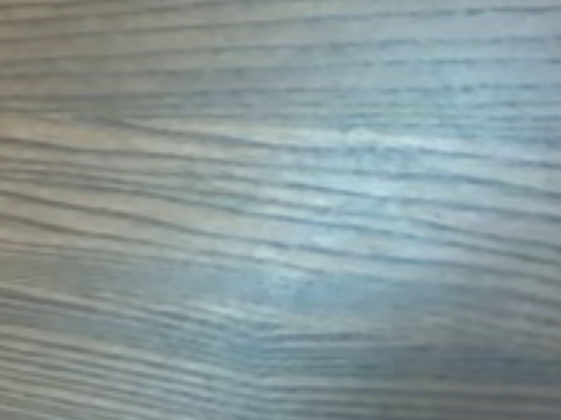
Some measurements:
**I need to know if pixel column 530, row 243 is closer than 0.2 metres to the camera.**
no

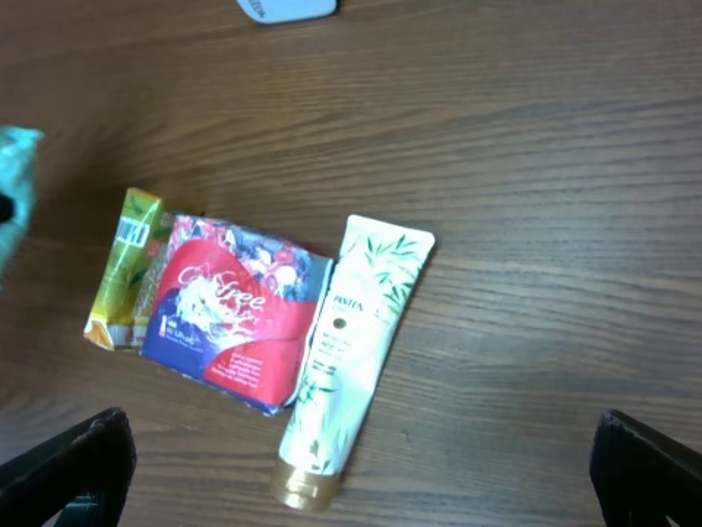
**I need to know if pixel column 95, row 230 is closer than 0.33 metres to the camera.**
no

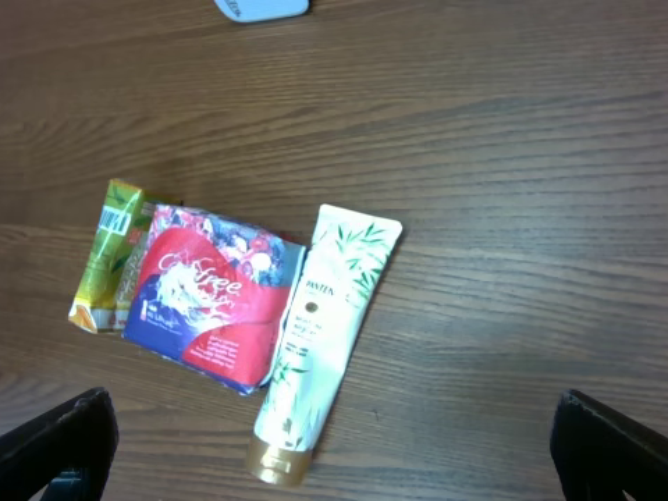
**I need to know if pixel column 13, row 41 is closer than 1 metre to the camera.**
yes

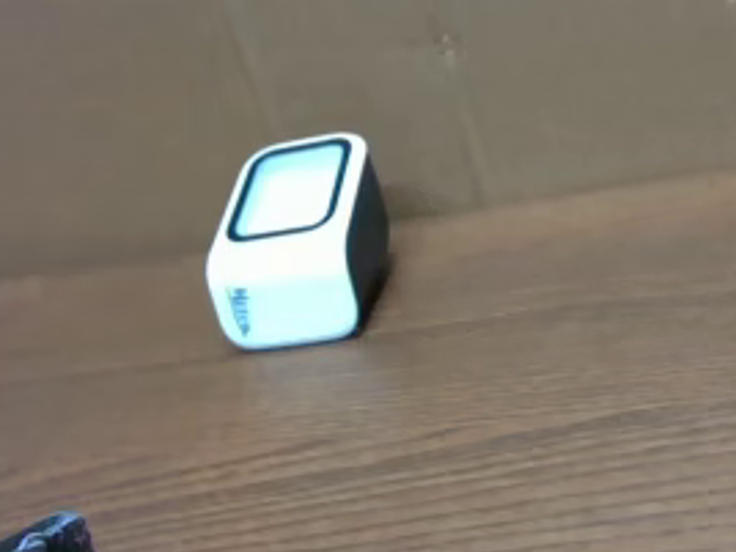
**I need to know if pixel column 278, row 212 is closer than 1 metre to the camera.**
yes

